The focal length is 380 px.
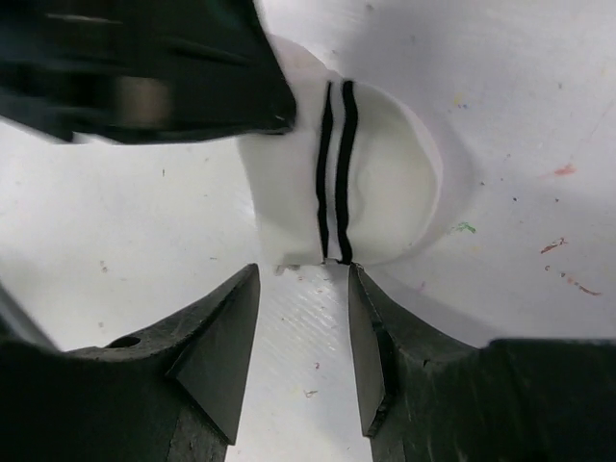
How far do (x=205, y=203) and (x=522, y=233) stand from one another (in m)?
0.156

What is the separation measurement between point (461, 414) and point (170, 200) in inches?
8.30

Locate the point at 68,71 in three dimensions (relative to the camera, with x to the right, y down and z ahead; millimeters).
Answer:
(-44, -28, 67)

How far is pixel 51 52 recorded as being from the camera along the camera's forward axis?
64 millimetres

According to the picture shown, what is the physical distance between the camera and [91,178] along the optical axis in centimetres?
25.6

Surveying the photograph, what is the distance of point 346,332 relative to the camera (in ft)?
0.576

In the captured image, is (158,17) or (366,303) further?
(366,303)

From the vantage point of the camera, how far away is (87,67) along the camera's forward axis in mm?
66

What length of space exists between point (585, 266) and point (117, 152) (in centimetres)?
25.6

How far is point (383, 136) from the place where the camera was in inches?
6.20

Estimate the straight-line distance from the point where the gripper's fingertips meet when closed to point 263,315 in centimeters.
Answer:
5.8

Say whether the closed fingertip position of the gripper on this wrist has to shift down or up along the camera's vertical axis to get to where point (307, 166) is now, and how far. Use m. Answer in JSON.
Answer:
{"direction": "up", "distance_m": 0.046}

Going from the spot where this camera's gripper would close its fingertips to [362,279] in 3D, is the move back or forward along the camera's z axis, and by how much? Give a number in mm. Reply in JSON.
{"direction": "back", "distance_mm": 24}

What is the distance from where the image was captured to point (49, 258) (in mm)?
283

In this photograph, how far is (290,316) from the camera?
7.44 inches

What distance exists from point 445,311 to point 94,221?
0.758 feet

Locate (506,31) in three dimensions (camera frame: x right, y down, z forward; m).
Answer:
(0.072, -0.075, 0.141)

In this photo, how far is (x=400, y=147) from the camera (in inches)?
6.10

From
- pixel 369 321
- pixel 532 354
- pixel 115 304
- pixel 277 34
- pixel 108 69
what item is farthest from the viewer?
pixel 115 304

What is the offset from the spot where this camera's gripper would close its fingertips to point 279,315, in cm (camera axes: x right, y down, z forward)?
(-1.3, 2.5, 4.2)

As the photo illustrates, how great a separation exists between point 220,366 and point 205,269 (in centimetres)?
12.5

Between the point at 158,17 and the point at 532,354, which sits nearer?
the point at 532,354

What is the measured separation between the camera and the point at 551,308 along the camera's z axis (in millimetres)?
138

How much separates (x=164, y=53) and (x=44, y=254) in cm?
26.7

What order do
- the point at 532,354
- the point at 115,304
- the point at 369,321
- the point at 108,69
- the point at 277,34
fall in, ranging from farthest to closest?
the point at 115,304, the point at 277,34, the point at 369,321, the point at 108,69, the point at 532,354

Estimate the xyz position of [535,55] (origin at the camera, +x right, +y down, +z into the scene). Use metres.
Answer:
(0.081, -0.064, 0.137)
